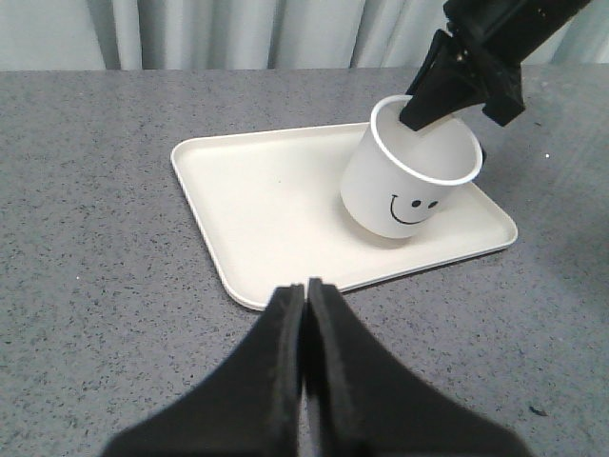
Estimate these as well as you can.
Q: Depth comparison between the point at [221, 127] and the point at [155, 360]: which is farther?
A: The point at [221, 127].
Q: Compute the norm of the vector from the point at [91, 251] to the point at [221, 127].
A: Roughly 21.8 cm.
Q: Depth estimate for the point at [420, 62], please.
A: Roughly 78.8 cm.
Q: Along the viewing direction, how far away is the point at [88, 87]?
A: Roughly 53.0 cm.
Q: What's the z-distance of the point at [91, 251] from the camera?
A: Roughly 35.7 cm.
